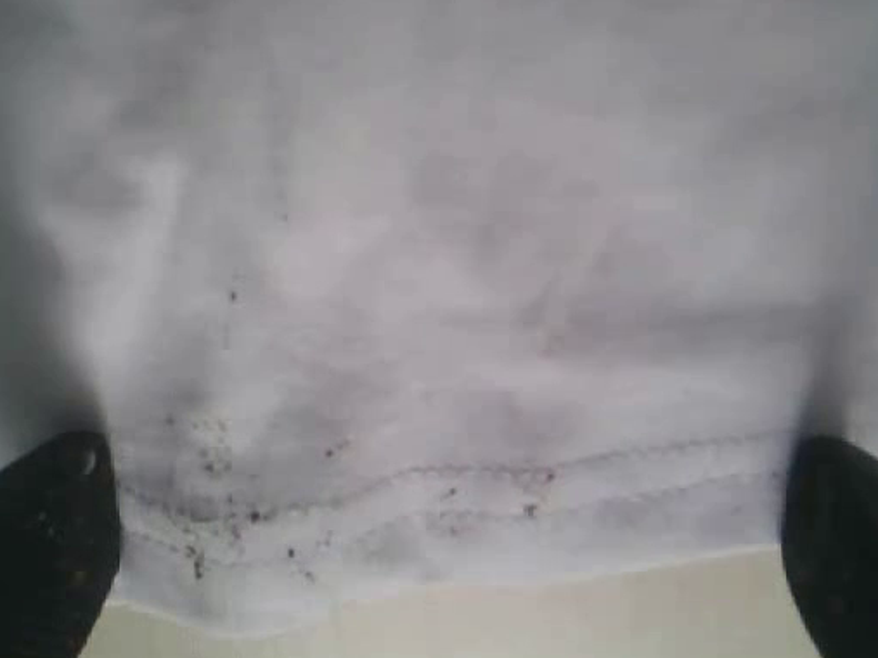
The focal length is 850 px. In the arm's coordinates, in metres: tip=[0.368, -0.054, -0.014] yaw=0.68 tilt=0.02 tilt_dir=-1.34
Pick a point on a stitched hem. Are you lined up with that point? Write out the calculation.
Stitched hem: pixel (458, 515)
Spot straight below the gripper: (447, 490)
Gap right in the picture ≈ 0.001 m
Gap up in the picture ≈ -0.002 m
Picture right, in the arm's axes = (cos(yaw), sin(yaw)) = (cos(0.68), sin(0.68)) = (0.778, 0.629)
Picture up, in the arm's axes = (-sin(yaw), cos(yaw)) = (-0.629, 0.778)
Move = gap right × picture right + gap up × picture up = 0.001 × (0.778, 0.629) + (-0.002) × (-0.629, 0.778) = (0.002, -0.001) m
Goal = tip + move = (0.368, -0.054) + (0.002, -0.001) = (0.370, -0.055) m
Distance to move = √(0.002² + (-0.001)²) = 0.002 m
Lined up (within 0.02 m)? 0.002 < 0.02, so yes
